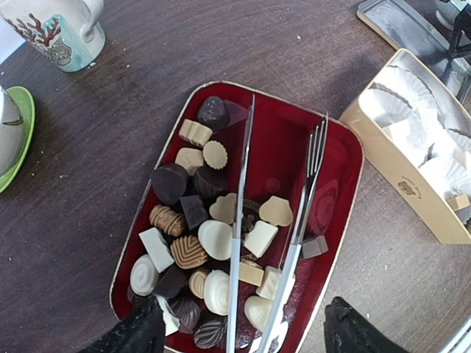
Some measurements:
Operator: Point to a coral-print mug.
Robot: [56, 30]
Operator: Give the pixel coordinates of a red tray.
Robot: [346, 158]
